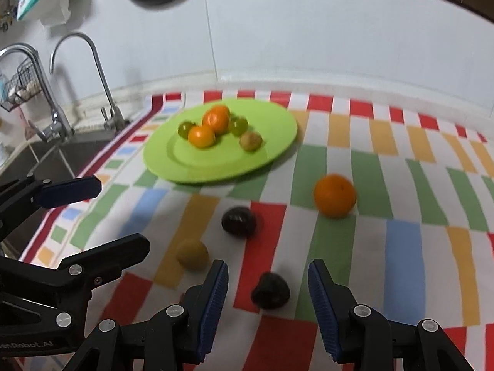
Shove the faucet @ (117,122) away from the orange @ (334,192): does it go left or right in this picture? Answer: Left
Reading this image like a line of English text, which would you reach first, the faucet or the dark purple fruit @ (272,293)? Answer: The faucet
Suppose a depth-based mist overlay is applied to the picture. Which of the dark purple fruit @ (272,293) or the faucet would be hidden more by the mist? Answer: The faucet
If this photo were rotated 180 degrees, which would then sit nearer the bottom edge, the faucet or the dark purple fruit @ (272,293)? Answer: The faucet
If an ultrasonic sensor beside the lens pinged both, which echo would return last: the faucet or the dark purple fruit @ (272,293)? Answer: The faucet
